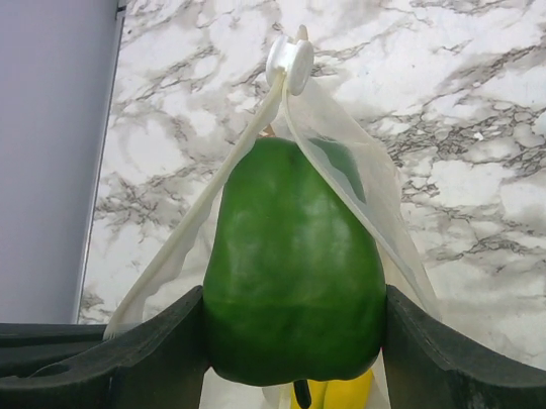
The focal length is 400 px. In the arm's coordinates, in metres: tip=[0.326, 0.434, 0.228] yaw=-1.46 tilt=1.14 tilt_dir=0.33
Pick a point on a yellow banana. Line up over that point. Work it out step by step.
Yellow banana: pixel (346, 396)
Spot straight below the gripper: (297, 296)
Error right in the image ≈ -0.048 m (measured parallel to the ground, though from here the point appears right of the landing spot)
Error up in the image ≈ -0.061 m
Image right, in the arm's axes = (cos(yaw), sin(yaw)) = (cos(-1.46), sin(-1.46)) = (0.111, -0.994)
Image up, in the arm's axes = (-sin(yaw), cos(yaw)) = (0.994, 0.111)
Move = error right · image right + error up · image up = -0.048 · (0.111, -0.994) + (-0.061) · (0.994, 0.111) = (-0.066, 0.041) m
Target = tip + move = (0.326, 0.434) + (-0.066, 0.041) = (0.260, 0.475) m
Length of the move = √((-0.066)² + 0.041²) = 0.078 m
Lined up before moving (within 0.02 m)? 0.078 ≥ 0.02, so no
